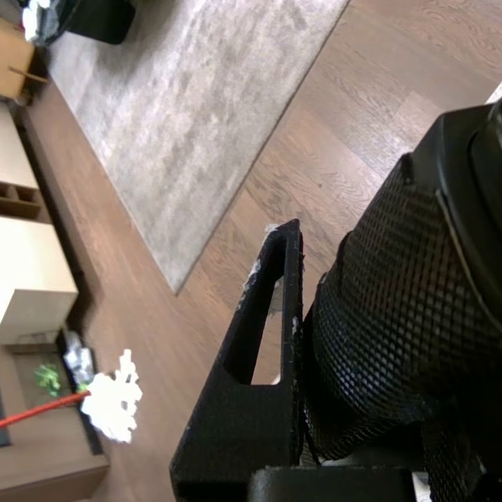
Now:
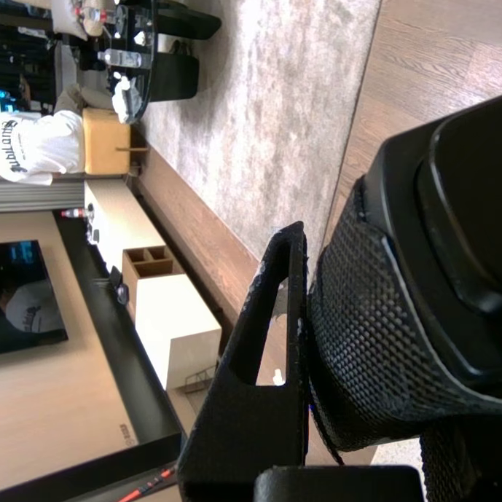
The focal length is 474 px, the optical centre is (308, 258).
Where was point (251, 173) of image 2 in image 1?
[159, 142]
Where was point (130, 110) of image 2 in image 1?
[41, 31]
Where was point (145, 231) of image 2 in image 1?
[17, 167]
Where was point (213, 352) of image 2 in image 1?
[60, 315]
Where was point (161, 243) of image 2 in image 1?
[33, 185]
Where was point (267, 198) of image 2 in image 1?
[168, 172]
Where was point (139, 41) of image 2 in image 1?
out of view
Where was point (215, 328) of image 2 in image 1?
[69, 290]
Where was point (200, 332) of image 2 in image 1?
[51, 290]
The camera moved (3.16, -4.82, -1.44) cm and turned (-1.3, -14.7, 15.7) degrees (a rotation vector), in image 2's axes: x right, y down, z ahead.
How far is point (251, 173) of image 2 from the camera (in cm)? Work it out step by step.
Match in image 1: (159, 142)
Lens distortion: small
With the camera's turn undone = (159, 142) rotated by (1.3, 14.7, -15.7) degrees = (258, 164)
Shift in y = 164 − 173 = -9 px, too small to triangulate
Estimated depth ≈ 242.0 cm
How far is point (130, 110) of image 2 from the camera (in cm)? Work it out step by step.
Match in image 1: (41, 31)
Lens distortion: small
With the camera's turn undone = (41, 31) rotated by (1.3, 14.7, -15.7) degrees = (136, 101)
Shift in y = 101 − 110 = -9 px, too small to triangulate
Estimated depth ≈ 269.0 cm
